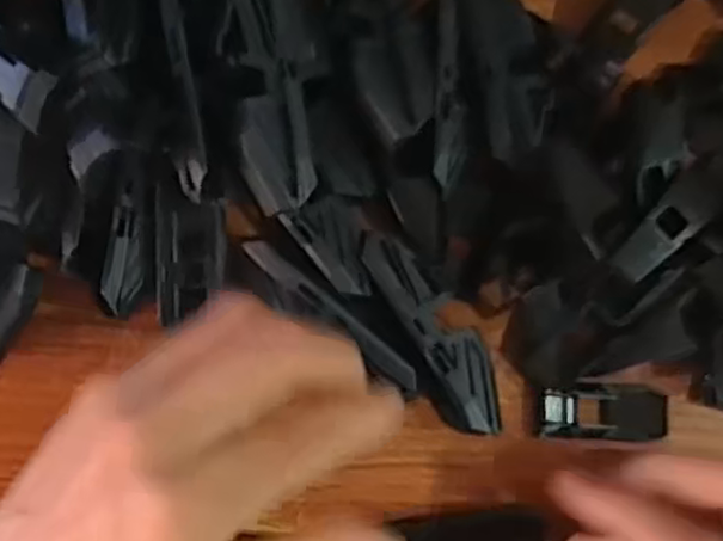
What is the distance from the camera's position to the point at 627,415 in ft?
0.938

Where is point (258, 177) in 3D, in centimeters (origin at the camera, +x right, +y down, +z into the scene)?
(-3.1, -2.7, 24.6)

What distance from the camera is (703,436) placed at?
28.8cm

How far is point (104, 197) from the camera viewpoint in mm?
256

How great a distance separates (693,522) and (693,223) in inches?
3.77

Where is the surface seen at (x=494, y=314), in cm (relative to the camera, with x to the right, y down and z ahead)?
(4.3, 1.5, 28.8)

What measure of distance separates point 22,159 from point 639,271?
0.193 meters

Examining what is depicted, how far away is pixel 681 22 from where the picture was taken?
1.043ft

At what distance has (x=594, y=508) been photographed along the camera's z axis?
247 millimetres

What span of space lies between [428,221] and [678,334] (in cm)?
8.6

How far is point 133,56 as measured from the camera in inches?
9.57

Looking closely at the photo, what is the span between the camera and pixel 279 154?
247 mm

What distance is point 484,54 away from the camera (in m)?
0.282

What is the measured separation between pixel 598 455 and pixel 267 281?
122 mm

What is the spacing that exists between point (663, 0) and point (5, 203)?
225 mm

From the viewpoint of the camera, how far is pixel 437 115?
0.905 feet

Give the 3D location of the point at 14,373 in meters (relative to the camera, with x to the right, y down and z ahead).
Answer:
(-0.114, 0.034, 0.263)
